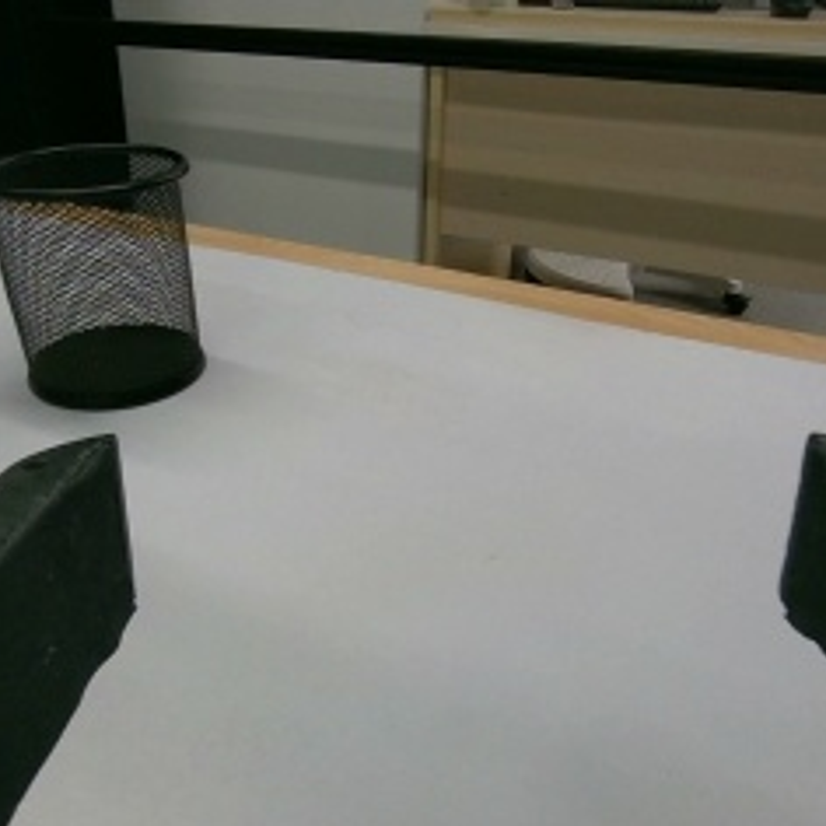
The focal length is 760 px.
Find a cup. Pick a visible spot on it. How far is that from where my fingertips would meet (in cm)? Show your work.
Where the fingertips would meet: pixel (450, 463), depth ≈ 11.2 cm
Cup: pixel (110, 271), depth ≈ 31.4 cm
Forward = object depth − fingertip depth = 31.4 − 11.2 = 20.2 cm
Right of the fingertips ≈ -12.5 cm
Down from the fingertips ≈ -6.8 cm
Straight-line distance = √(forward² + right² + down²) = √(20.2² + (-12.5)² + (-6.8)²) = 24.7 cm
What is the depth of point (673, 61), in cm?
98.4
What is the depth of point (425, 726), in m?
0.199
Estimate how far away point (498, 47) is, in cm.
107.7
